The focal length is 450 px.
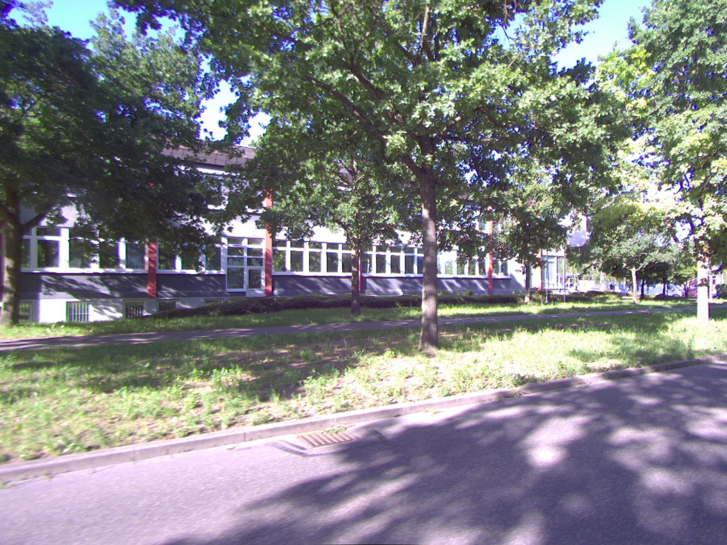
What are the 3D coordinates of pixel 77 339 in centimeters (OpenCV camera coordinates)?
(-652, 146, 1036)

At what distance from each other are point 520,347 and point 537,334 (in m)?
3.13

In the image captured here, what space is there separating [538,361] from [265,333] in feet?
21.8

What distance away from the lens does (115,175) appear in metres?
11.6

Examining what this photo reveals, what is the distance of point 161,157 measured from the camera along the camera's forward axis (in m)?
14.2

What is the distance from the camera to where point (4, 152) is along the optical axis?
386 inches

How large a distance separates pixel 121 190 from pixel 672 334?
14169mm

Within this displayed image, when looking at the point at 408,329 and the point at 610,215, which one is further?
the point at 610,215

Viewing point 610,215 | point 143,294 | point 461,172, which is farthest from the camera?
point 143,294

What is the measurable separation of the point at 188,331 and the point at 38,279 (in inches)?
508

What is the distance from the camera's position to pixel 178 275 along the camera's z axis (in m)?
23.3

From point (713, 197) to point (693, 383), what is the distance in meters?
8.38

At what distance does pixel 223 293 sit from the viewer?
24.5 metres

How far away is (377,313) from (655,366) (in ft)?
33.7

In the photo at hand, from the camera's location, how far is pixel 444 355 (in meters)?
7.39

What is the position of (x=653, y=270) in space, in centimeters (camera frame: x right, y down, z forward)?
(2290, -19, 3481)

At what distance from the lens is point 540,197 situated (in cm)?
2324

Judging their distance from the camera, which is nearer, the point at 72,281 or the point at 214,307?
the point at 214,307

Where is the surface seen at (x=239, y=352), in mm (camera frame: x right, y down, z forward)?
(-2413, 1491, 8746)

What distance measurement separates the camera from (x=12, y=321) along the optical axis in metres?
13.2

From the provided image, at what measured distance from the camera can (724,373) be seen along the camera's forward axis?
7709 millimetres

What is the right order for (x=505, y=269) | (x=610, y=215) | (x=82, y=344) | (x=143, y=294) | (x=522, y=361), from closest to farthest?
1. (x=522, y=361)
2. (x=82, y=344)
3. (x=610, y=215)
4. (x=143, y=294)
5. (x=505, y=269)

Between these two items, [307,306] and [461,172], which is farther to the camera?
[307,306]
